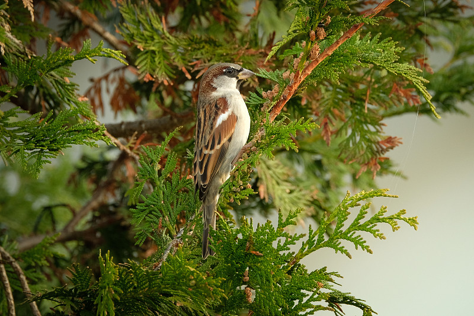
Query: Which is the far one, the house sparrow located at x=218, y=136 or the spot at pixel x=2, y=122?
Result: The house sparrow located at x=218, y=136.
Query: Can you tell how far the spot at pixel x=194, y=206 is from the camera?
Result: 40.4 cm.
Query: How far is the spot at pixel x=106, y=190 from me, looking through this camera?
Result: 61.2 cm.
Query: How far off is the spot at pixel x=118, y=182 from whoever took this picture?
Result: 61.8 cm.
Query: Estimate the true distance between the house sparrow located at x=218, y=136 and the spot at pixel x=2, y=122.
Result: 14.8 cm.
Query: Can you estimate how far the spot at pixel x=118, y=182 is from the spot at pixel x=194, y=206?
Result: 23.2 cm.
